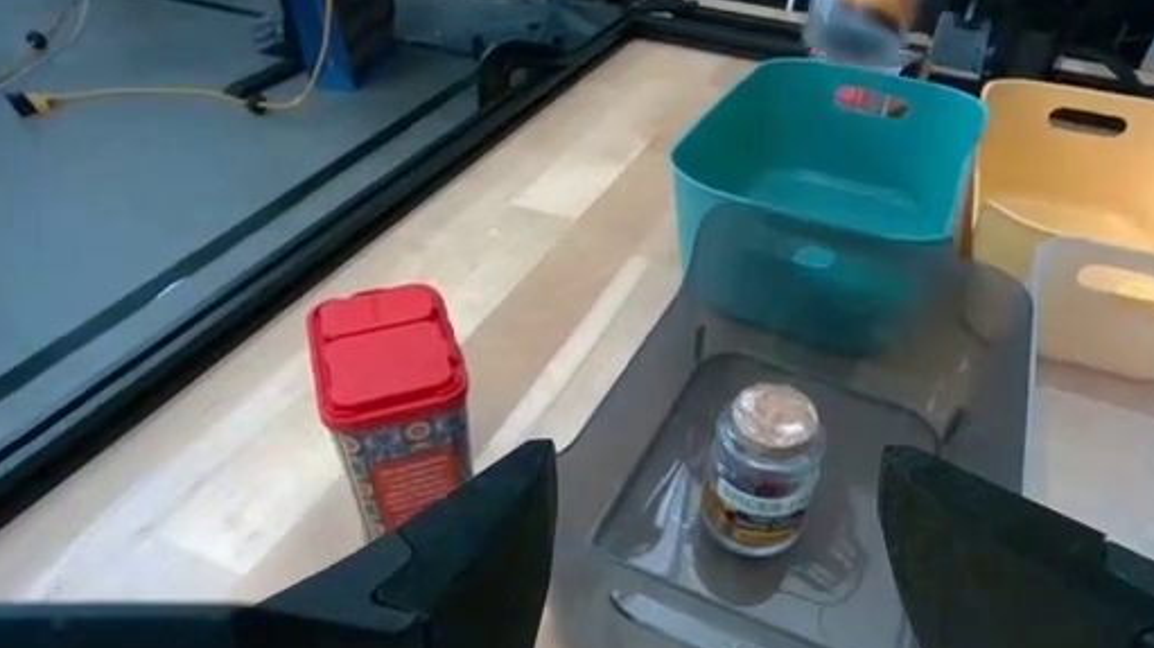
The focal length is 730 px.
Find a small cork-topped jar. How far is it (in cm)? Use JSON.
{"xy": [766, 459], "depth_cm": 25.2}
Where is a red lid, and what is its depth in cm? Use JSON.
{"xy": [389, 369], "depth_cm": 24.1}
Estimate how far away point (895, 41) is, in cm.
29.7
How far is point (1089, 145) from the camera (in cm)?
48.7
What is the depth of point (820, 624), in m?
0.268
